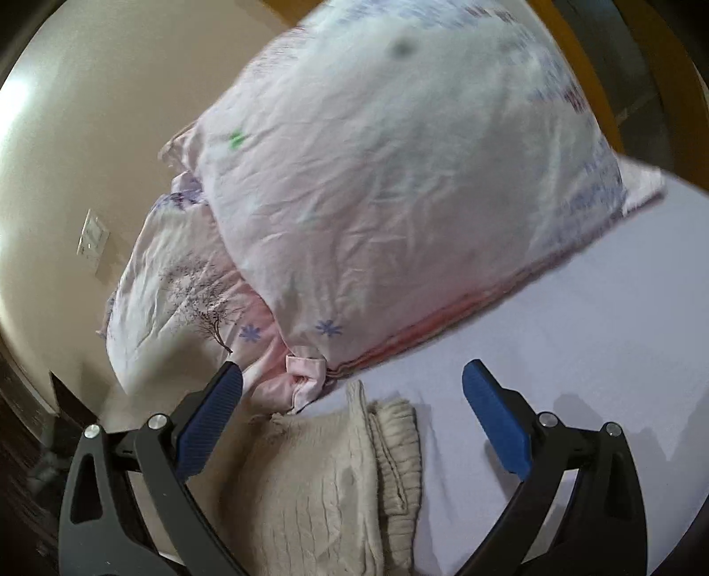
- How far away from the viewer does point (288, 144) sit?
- Seen from the camera, point (288, 144) lies at a depth of 18.9 centimeters.
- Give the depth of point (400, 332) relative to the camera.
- Point (400, 332) lies at roughly 25.4 centimeters from the camera.
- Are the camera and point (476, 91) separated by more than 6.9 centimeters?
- yes
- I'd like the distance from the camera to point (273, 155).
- From the viewpoint of this photo, point (273, 155) is 19.7 centimeters away.
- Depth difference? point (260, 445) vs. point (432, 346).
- The front-to-back separation from point (432, 346) back to point (260, 445) is 4.6 centimeters.
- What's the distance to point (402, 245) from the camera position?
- In this image, the depth of point (402, 245) is roughly 20.0 centimeters.
